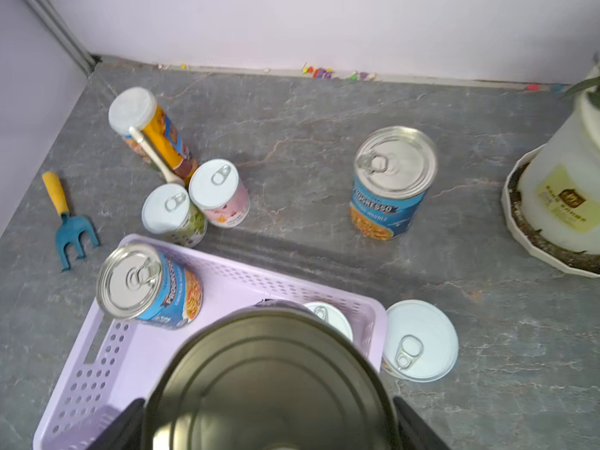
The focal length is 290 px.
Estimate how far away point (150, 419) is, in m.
0.080
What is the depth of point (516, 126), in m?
0.410
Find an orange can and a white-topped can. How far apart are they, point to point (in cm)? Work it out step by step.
Orange can: at (136, 110), depth ≈ 37.3 cm
White-topped can: at (219, 195), depth ≈ 40.4 cm
Gap in the image plane ≈ 14.0 cm
Depth gap = 40.4 - 37.3 = 3.1 cm
Distance = √(gap in the image plane² + depth gap²) = √(14.0² + 3.1²) = 14.3 cm
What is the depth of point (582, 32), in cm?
33.9
